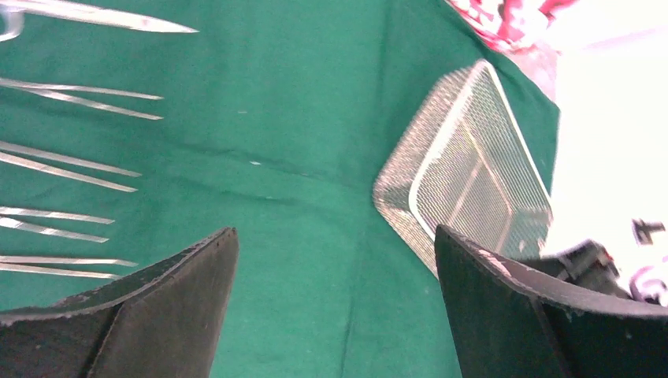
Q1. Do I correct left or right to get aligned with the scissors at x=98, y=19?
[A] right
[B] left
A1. B

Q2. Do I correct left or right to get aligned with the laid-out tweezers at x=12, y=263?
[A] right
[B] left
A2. B

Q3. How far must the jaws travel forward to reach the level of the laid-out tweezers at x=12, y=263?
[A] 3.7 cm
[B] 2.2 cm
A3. B

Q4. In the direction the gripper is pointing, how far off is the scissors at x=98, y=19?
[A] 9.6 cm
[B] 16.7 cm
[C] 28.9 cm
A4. B

